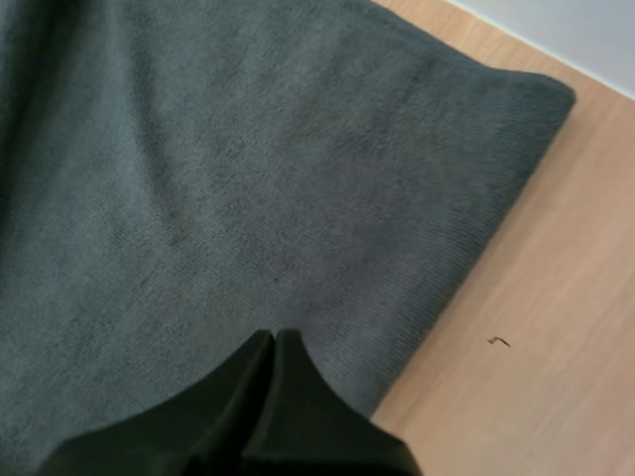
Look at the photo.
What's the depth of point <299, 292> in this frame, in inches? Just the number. 7.8
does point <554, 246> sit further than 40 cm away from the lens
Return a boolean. false
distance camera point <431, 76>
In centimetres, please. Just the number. 21.5
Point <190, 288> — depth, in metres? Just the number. 0.205
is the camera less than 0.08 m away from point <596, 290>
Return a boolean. false
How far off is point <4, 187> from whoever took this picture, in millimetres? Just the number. 230
